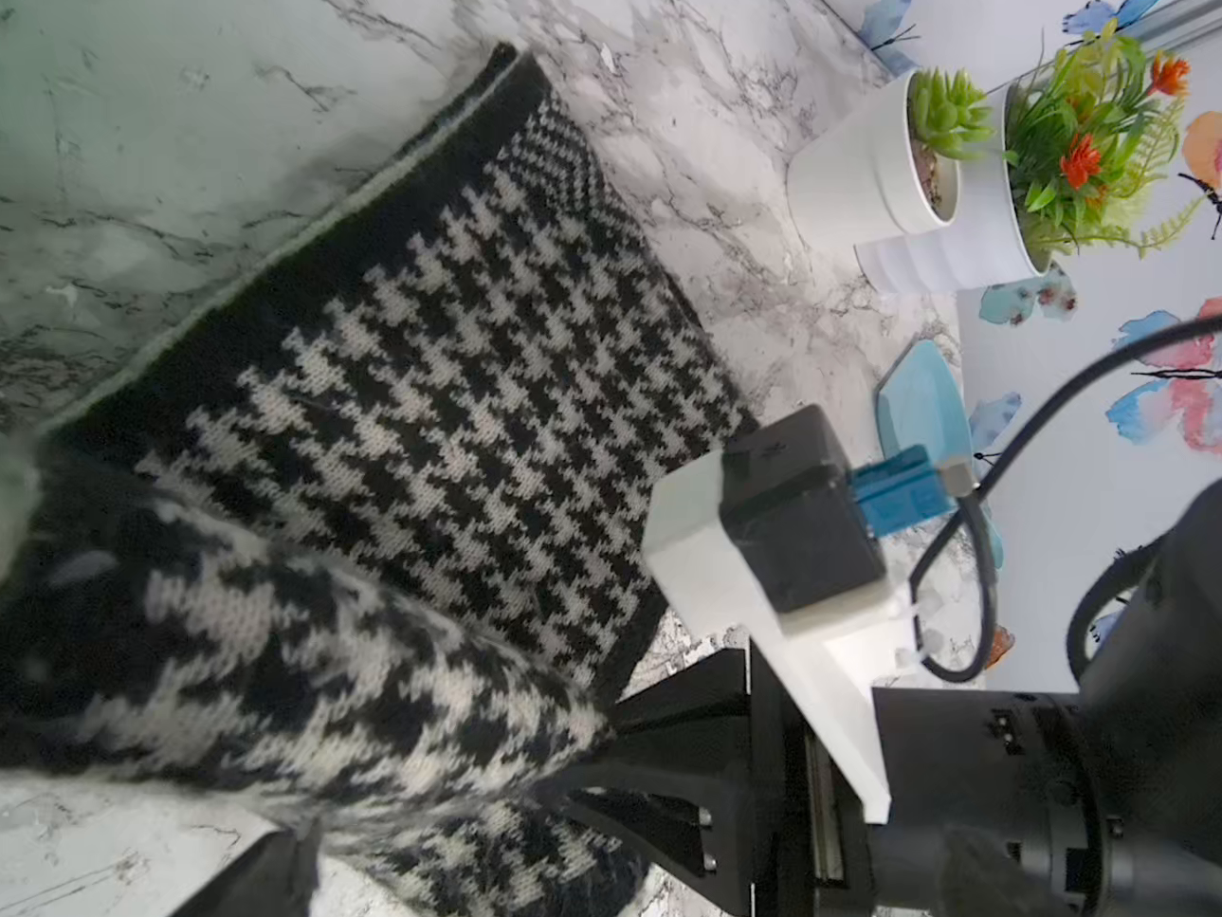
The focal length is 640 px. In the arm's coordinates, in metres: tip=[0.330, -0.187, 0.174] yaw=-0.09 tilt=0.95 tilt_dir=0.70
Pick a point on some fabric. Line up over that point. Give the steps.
Fabric: pixel (388, 381)
Where the gripper would land: (267, 716)
Error right in the image ≈ 0.029 m
Error up in the image ≈ 0.106 m
Image right, in the arm's axes = (cos(yaw), sin(yaw)) = (cos(-0.09), sin(-0.09)) = (0.996, -0.090)
Image up, in the arm's axes = (-sin(yaw), cos(yaw)) = (0.090, 0.996)
Move = error right × image right + error up × image up = 0.029 × (0.996, -0.090) + 0.106 × (0.090, 0.996) = (0.038, 0.103) m
Goal = tip + move = (0.330, -0.187) + (0.038, 0.103) = (0.368, -0.084) m
Length of the move = √(0.038² + 0.103²) = 0.110 m
Lined up before moving (within 0.02 m)? 0.110 ≥ 0.02, so no
